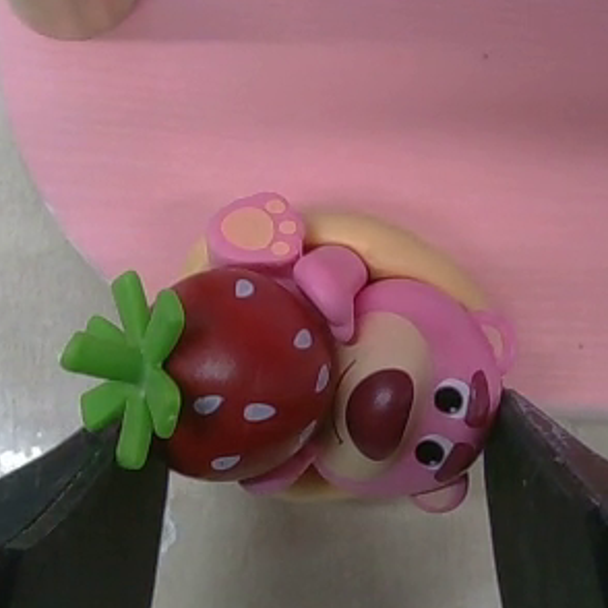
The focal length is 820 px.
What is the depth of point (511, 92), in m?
0.18
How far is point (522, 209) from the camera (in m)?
0.18
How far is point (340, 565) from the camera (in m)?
0.18
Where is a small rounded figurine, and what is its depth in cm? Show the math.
Pixel: (325, 358)
Endpoints: (119, 314), (500, 391)
Span in the image = √((500 − 119)² + (391 − 314)²) = 389 px
Physical span ≈ 6.3 cm
Distance = focal length × physical span / span in the image = 820 × 6.3 / 389 = 13.3 cm
